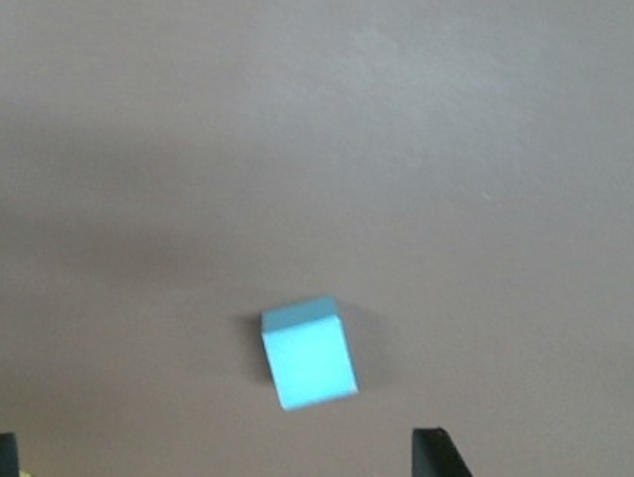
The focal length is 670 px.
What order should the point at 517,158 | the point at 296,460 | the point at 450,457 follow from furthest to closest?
the point at 296,460 → the point at 517,158 → the point at 450,457

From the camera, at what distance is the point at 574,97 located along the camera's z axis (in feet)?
1.79

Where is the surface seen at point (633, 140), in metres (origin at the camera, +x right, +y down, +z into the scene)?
(0.255, -0.080, 0.557)

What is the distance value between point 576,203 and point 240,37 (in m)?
0.30

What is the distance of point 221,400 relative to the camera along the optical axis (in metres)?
0.57

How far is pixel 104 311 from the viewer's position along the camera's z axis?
0.55 m

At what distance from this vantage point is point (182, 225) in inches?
21.37

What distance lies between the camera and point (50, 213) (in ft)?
1.75

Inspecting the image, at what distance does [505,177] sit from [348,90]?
0.15m

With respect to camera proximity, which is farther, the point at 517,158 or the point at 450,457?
the point at 517,158

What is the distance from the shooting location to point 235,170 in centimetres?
53.7

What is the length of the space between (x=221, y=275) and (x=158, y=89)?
16.1cm

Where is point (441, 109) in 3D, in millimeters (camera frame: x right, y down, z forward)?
(99, -104, 540)

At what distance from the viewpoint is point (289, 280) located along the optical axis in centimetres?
55.9

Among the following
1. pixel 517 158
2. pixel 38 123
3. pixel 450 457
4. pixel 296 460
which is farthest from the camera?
pixel 296 460

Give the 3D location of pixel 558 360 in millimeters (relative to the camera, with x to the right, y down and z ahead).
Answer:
(203, 102, 590)

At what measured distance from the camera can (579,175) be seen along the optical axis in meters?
0.56

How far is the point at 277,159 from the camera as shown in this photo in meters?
0.54

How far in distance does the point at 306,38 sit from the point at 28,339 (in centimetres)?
34.0

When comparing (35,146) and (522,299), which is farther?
(522,299)

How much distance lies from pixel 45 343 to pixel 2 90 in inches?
8.36

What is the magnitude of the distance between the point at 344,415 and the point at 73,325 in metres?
0.24

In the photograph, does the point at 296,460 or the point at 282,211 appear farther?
the point at 296,460
